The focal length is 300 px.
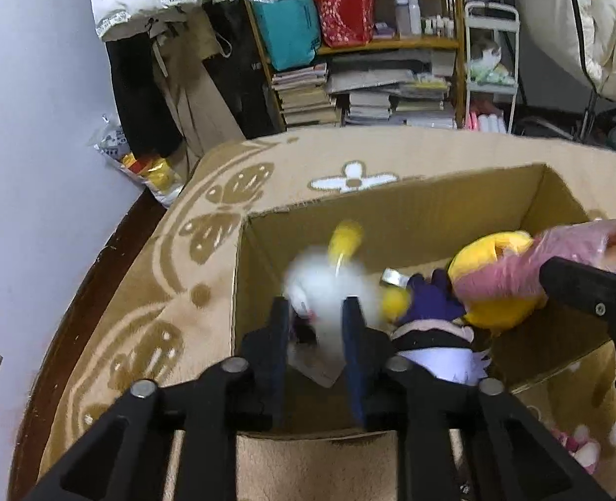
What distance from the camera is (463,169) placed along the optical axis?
36.3 cm

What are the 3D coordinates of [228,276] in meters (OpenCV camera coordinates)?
(-0.085, 0.028, 0.319)

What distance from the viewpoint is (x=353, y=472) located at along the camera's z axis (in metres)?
0.19

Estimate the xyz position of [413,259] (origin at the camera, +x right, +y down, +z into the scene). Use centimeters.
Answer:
(9.6, 0.9, 26.6)

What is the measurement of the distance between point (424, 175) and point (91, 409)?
0.50 meters

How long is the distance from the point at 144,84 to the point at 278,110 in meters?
0.50

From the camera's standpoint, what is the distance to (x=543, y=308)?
18.9 centimetres

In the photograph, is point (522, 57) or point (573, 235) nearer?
point (573, 235)

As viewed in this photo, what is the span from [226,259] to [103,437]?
29.2cm

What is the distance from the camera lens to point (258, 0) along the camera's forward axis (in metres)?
0.68

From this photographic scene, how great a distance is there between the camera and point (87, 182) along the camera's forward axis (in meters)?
0.88

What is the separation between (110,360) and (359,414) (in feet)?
1.13

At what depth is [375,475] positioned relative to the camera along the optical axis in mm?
185

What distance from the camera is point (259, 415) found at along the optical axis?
2.59 inches

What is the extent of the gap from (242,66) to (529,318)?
115.8 centimetres

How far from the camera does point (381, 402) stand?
0.07 meters

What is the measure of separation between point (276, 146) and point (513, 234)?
40.4cm

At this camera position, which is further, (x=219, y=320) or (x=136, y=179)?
(x=136, y=179)

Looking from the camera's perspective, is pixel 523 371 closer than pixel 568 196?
No

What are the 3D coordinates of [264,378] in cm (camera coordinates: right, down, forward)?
(-1.2, 3.5, 7.7)

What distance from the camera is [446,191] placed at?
0.20 m

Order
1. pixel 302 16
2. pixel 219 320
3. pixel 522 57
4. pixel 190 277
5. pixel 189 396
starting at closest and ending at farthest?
pixel 189 396, pixel 219 320, pixel 190 277, pixel 302 16, pixel 522 57

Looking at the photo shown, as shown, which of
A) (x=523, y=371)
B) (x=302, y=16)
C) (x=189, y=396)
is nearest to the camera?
(x=189, y=396)
